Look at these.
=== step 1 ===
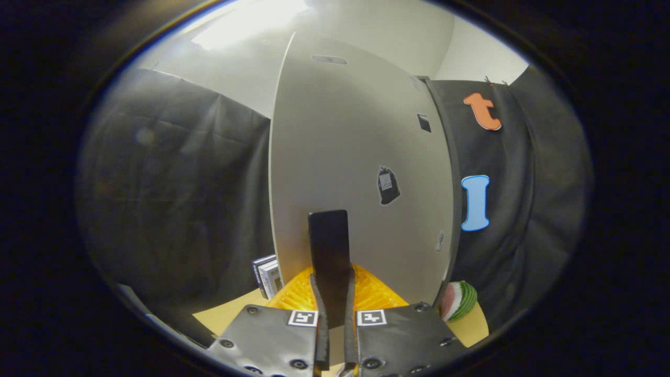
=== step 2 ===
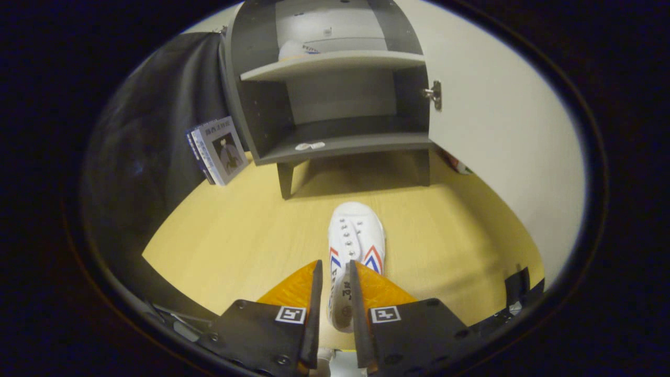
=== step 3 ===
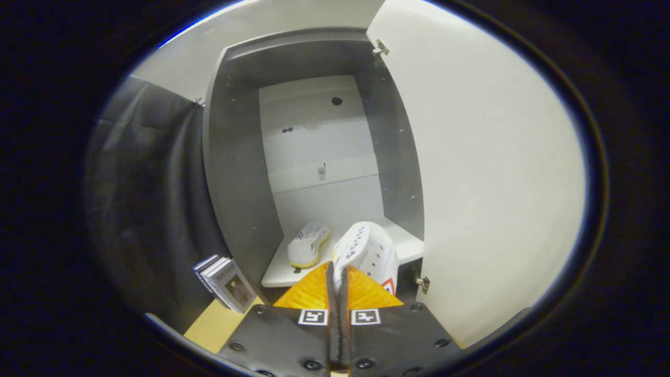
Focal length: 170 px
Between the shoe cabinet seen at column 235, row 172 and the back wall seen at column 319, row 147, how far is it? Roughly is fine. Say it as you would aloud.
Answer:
Twenty-nine centimetres.
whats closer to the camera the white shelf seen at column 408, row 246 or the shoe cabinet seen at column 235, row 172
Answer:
The shoe cabinet.
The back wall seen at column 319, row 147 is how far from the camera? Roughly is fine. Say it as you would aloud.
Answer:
Fifty-one centimetres.
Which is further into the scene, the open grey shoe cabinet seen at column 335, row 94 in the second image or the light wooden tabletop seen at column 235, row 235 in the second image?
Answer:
The open grey shoe cabinet.
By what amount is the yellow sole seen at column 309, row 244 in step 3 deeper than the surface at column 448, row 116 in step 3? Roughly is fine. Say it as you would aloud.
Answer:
Fourteen centimetres.
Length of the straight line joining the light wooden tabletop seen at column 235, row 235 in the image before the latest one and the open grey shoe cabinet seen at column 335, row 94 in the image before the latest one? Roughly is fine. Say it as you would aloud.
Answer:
Fifty-three centimetres.
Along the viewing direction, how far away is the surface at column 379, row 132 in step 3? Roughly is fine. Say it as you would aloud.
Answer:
Forty-four centimetres.
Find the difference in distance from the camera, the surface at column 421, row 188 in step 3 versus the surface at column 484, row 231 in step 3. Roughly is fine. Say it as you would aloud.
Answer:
Fifteen centimetres.
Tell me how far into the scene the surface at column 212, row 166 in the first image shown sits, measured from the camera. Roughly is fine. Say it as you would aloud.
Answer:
Sixty-four centimetres.
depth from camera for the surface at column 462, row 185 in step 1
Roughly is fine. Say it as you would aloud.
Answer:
Sixty-three centimetres.
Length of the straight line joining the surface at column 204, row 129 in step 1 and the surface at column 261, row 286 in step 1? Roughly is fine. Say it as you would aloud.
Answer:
Eighty-nine centimetres.
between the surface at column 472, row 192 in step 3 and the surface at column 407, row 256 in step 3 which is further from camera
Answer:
The surface at column 407, row 256 in step 3.
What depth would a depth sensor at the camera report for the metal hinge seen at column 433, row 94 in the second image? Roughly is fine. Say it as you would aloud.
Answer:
Twenty centimetres.
